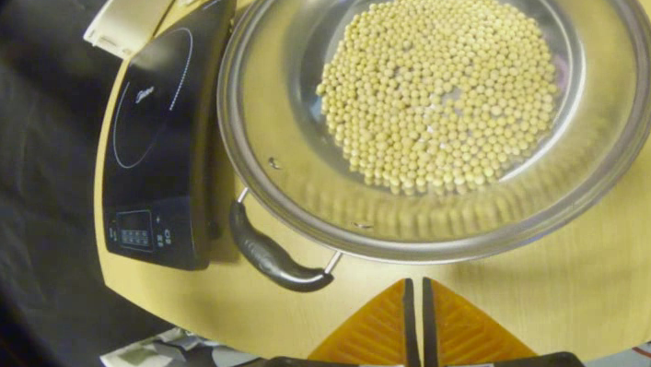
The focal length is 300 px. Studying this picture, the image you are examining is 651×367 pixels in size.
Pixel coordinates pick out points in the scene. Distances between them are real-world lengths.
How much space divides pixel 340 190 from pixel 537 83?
6.81 inches

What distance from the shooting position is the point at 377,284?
0.22m

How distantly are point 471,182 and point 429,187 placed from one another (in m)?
0.03

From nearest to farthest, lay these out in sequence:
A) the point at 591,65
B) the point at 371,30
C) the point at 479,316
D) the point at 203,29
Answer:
1. the point at 479,316
2. the point at 591,65
3. the point at 371,30
4. the point at 203,29

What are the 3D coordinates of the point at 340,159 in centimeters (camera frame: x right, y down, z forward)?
(1.1, -2.1, 23.1)

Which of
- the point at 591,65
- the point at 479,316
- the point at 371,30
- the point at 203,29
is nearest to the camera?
the point at 479,316

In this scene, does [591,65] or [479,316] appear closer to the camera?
[479,316]

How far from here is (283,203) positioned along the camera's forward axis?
186mm

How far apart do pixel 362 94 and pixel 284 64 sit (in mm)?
79

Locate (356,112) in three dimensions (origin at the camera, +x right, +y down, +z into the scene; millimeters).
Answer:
(24, -66, 233)

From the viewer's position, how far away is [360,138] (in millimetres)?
227

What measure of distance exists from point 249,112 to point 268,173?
0.06 metres

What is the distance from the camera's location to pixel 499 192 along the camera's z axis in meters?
0.16

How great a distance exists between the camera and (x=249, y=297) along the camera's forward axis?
0.28 m

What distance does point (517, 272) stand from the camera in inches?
6.37

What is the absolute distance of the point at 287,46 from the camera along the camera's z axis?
241mm

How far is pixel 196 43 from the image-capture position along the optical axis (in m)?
0.29

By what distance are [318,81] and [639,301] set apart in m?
0.35

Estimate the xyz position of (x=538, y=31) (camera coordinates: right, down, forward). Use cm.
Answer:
(16.2, -14.1, 16.1)

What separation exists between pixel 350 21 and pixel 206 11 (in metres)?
0.21

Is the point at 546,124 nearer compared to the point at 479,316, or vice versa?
the point at 479,316

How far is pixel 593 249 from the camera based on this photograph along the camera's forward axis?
135mm
